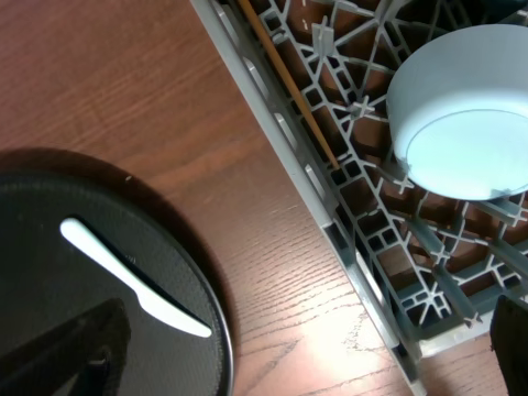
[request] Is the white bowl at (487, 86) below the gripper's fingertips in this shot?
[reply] No.
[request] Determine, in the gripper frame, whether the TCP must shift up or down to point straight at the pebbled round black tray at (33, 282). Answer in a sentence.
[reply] Move the gripper down.
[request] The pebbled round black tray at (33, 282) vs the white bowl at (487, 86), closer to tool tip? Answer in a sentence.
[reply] That's the white bowl.
